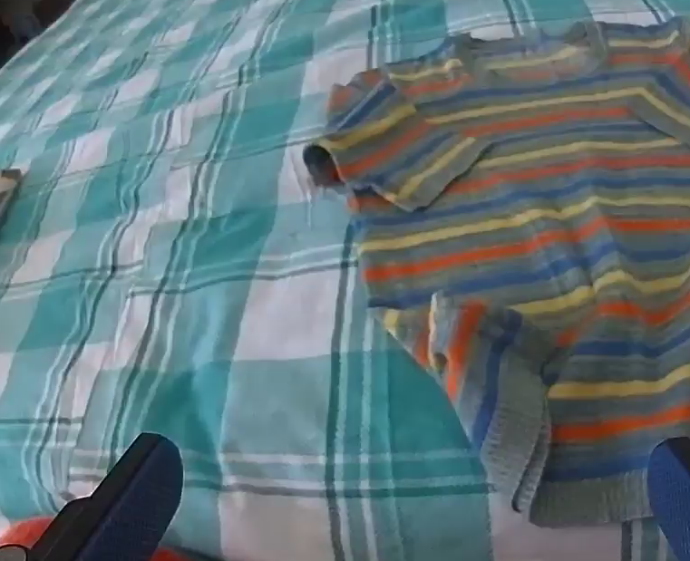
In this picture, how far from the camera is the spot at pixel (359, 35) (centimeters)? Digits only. 65.0
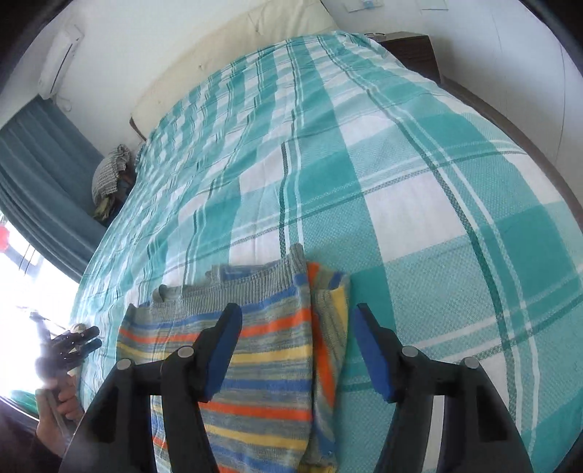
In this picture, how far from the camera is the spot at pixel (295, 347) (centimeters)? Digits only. 16.4
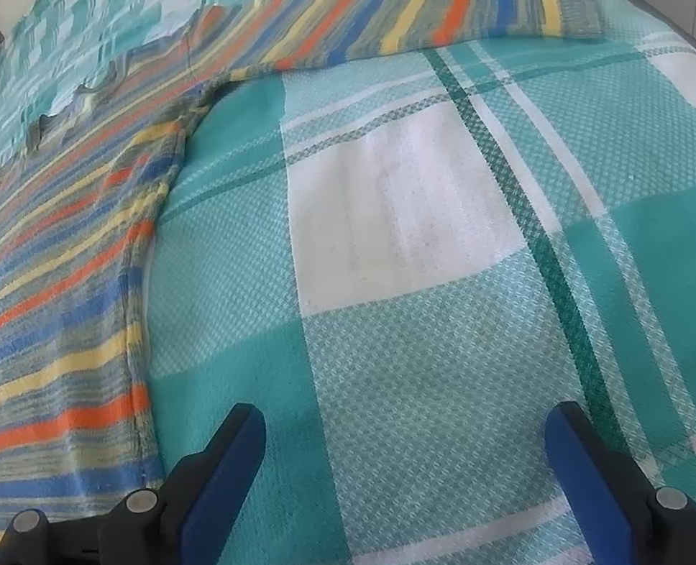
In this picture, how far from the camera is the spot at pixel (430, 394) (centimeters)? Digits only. 11.3
